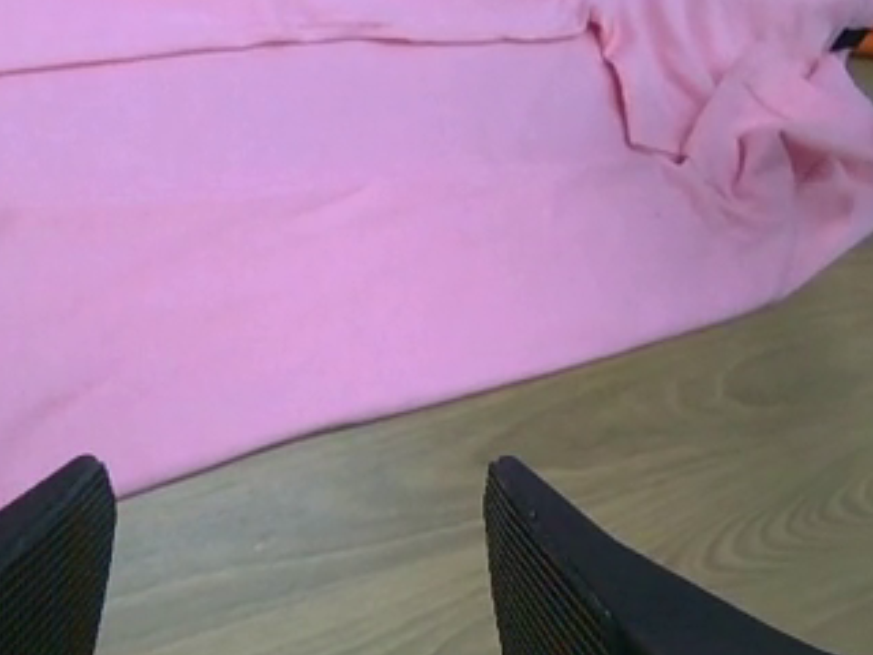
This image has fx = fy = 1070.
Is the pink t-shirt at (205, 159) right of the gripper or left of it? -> Left.
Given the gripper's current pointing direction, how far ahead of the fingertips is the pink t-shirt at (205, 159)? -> 224 mm.
